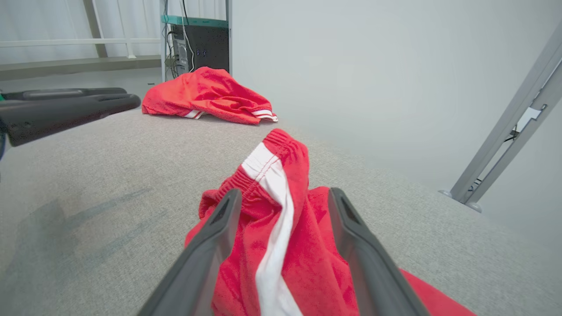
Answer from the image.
[request] Can you tell how far the spot at (225, 60) is from the camera? Answer in a sentence.
[reply] Measured from the camera, the spot at (225, 60) is 192.2 centimetres away.
[request] what depth is the spot at (285, 113) at
Answer in a sentence.
[reply] In this image, the depth of the spot at (285, 113) is roughly 88.8 centimetres.
[request] What is the depth value of the spot at (176, 154)? Answer in a sentence.
[reply] Measured from the camera, the spot at (176, 154) is 31.8 centimetres away.
[request] Let me know the depth of the spot at (351, 78). Answer in a sentence.
[reply] From the lens, the spot at (351, 78) is about 65.3 centimetres away.
[request] Which is farther from the spot the photo was taken from, the spot at (34, 182) or the spot at (241, 132)? Answer in a sentence.
[reply] Of the spot at (34, 182) and the spot at (241, 132), the one farther from the camera is the spot at (241, 132).
[request] Work out how far the spot at (351, 78) is from the spot at (241, 132). Reply in plain English.
[reply] Straight-line distance, the spot at (351, 78) to the spot at (241, 132): 43.8 centimetres.
